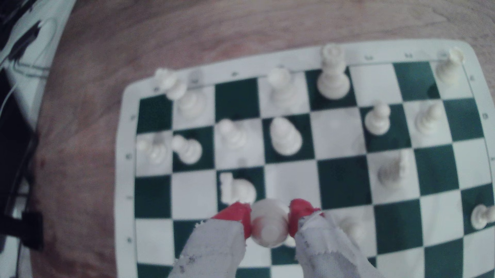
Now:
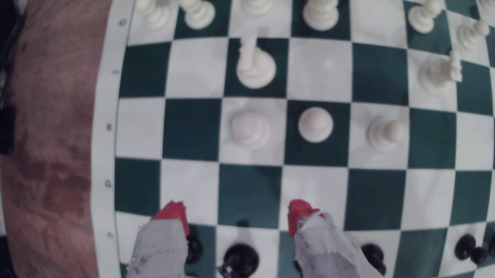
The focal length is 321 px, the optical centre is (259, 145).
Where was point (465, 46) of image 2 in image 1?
[423, 133]
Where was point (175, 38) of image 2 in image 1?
[173, 171]
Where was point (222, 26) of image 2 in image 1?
[210, 159]
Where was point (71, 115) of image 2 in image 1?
[96, 229]
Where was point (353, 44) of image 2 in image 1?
[317, 161]
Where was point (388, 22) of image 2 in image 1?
[347, 133]
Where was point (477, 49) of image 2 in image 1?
[437, 130]
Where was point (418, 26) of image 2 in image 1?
[374, 131]
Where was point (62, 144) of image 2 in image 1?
[90, 251]
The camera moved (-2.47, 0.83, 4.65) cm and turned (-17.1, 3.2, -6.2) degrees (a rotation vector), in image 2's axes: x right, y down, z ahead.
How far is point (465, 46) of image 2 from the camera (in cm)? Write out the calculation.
Same point in image 1: (423, 133)
Lens distortion: too large to triangulate
Depth ≈ 16.1 cm
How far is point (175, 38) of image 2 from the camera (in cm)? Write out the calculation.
Same point in image 1: (173, 171)
Lens distortion: too large to triangulate
Depth ≈ 18.7 cm
